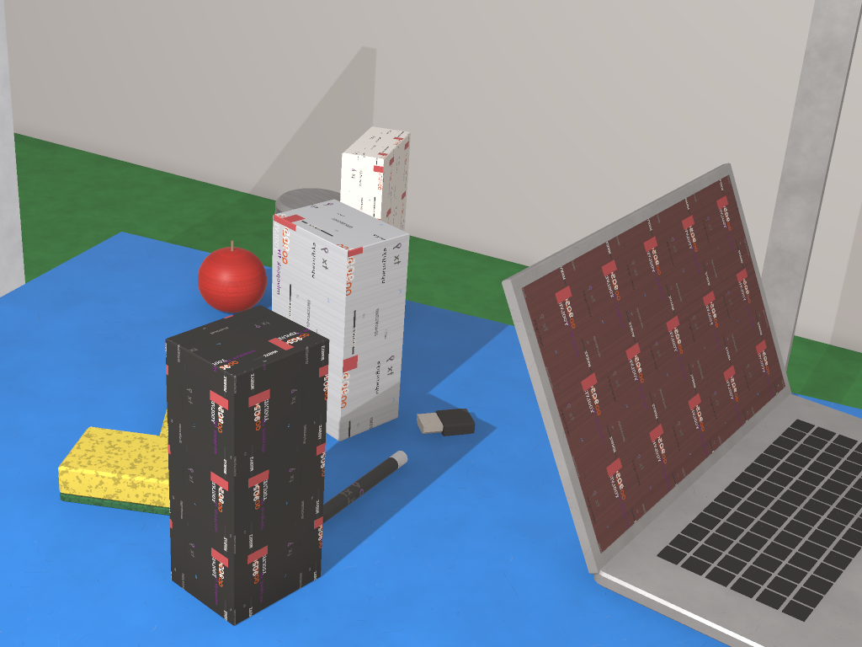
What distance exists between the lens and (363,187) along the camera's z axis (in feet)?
3.850

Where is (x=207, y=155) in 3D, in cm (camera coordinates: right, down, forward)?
(-71.2, -53.5, 413.2)

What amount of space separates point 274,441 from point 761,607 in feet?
1.151

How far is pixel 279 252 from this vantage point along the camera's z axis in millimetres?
1053

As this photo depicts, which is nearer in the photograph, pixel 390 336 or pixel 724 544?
pixel 724 544

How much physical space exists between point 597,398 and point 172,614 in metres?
0.329

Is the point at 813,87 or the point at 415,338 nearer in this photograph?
the point at 415,338

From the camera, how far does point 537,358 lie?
2.897 feet

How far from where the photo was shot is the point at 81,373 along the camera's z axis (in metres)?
1.136

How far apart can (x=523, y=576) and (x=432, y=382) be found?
287mm

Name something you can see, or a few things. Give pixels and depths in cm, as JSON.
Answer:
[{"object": "sponge", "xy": [117, 471], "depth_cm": 94.7}, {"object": "box", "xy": [246, 459], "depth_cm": 79.8}]

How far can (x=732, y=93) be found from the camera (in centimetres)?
327.6

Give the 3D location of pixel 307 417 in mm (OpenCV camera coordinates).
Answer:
(-79, 60, 829)

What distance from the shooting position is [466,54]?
358.1 cm

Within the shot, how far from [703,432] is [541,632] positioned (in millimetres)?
257

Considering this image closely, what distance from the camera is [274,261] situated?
3.484ft

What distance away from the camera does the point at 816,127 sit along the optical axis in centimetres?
216.8

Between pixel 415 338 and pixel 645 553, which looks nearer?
pixel 645 553
